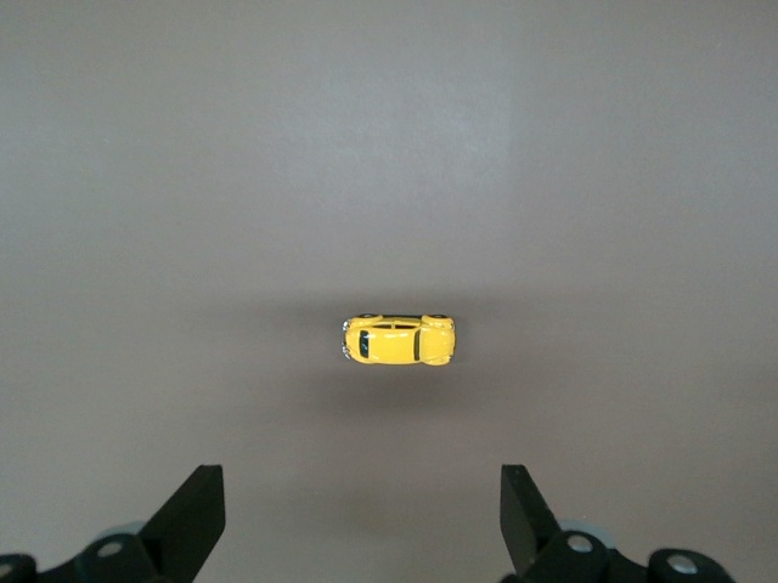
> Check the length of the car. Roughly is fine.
11 centimeters
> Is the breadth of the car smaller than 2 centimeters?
No
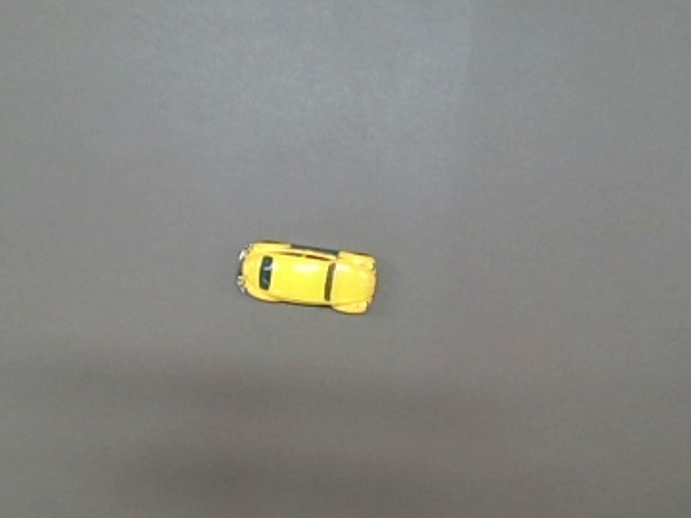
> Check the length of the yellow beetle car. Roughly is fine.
11 centimeters
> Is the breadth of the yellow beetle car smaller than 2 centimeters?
No
